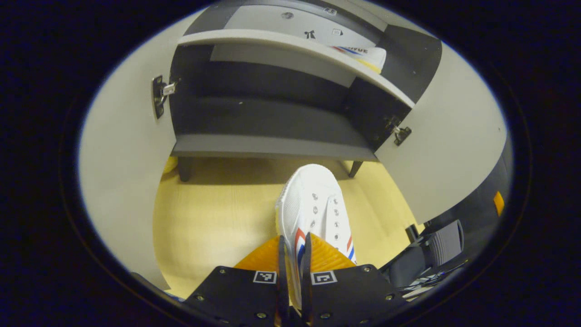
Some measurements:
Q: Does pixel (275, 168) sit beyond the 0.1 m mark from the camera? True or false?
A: True
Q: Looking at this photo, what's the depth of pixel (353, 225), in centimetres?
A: 22.9 cm
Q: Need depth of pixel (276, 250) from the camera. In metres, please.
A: 0.085 m
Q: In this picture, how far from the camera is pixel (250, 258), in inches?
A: 2.8 in
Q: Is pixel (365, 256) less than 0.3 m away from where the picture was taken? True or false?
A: True
